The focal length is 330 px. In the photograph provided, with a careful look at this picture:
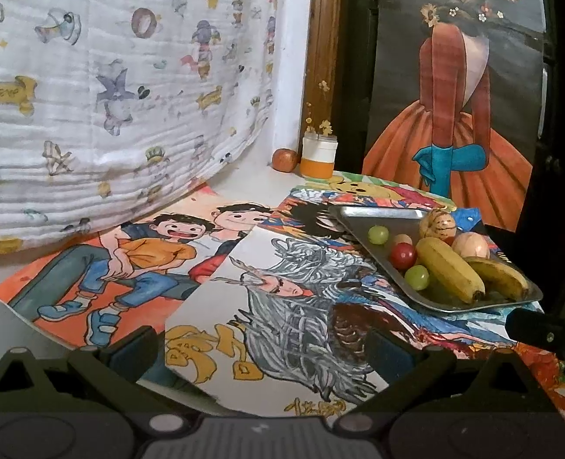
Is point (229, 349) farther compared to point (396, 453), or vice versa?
point (229, 349)

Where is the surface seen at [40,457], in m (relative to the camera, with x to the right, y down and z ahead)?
(-0.043, 0.041, 0.035)

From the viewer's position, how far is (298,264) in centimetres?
31.3

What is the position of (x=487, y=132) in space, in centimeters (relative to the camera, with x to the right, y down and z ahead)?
(66.0, -31.8, 85.3)

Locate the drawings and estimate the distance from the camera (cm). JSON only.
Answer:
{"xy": [293, 297], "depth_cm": 25.6}

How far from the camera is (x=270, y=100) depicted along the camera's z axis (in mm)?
657

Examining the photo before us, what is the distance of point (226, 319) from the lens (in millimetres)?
211

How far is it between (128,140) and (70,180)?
7.9 centimetres

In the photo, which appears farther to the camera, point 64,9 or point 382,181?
point 382,181

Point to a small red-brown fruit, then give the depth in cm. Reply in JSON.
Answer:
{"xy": [285, 160], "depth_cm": 77.3}

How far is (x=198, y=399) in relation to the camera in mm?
147

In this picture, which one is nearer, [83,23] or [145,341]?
[145,341]

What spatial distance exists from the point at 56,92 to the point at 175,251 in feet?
0.623

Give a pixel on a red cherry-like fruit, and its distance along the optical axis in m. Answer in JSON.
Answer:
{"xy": [403, 255], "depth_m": 0.328}

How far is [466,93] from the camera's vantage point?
838 millimetres

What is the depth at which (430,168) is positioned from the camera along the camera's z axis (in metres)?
0.950

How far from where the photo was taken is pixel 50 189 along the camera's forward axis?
0.213 m

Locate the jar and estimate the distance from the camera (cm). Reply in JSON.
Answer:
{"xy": [318, 158], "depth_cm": 72.7}

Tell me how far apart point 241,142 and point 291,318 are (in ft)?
1.330

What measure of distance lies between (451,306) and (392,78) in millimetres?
866

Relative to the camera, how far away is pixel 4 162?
165 mm
